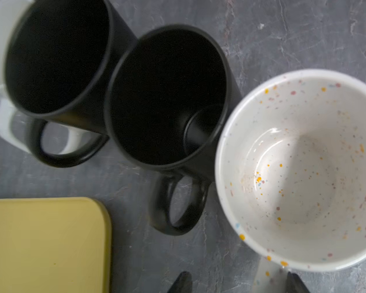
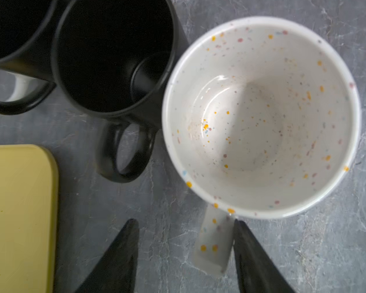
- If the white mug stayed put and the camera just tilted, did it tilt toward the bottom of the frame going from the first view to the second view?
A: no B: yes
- B
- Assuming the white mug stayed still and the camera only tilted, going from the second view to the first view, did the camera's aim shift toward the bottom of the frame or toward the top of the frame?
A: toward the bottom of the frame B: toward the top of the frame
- B
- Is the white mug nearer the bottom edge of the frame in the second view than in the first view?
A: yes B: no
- B
